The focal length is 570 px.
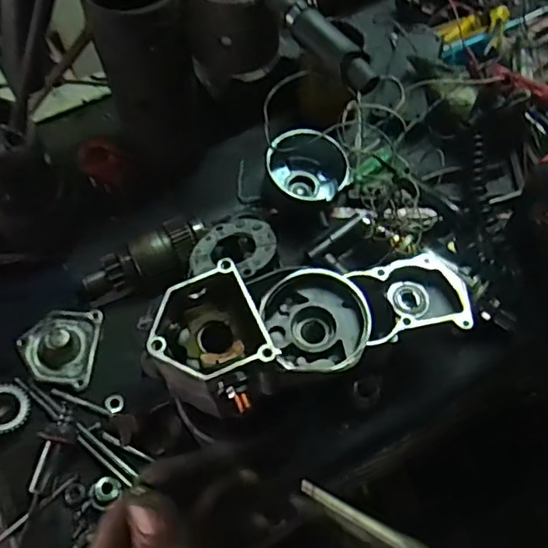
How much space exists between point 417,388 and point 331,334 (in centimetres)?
15.2

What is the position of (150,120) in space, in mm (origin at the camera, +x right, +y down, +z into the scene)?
(-130, -163, 609)

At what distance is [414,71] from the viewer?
704 mm

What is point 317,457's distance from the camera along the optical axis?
0.558 m

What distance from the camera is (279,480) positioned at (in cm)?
53.7

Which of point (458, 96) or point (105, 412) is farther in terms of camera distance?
point (458, 96)

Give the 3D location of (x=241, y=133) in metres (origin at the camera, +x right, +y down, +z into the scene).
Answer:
(-0.040, -0.174, 0.706)

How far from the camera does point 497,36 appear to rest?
0.696 meters

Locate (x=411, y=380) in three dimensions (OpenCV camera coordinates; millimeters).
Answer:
(138, 106, 576)

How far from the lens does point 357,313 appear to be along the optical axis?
0.477 metres

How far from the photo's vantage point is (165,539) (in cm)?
25.6

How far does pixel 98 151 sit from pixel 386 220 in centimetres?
32.8

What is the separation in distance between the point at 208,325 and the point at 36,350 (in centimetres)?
25.8

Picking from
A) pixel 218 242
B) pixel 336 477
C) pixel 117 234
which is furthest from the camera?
pixel 117 234

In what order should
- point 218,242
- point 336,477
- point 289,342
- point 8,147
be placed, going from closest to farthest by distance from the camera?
point 8,147, point 289,342, point 218,242, point 336,477

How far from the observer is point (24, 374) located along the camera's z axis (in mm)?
578

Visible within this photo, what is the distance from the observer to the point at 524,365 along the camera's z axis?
1.032m

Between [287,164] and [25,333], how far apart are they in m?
0.341

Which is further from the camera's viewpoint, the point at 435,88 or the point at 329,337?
the point at 435,88

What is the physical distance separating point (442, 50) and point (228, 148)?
304mm

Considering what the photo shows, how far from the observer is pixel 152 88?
1.921 ft

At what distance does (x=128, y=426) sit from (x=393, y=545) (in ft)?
1.141
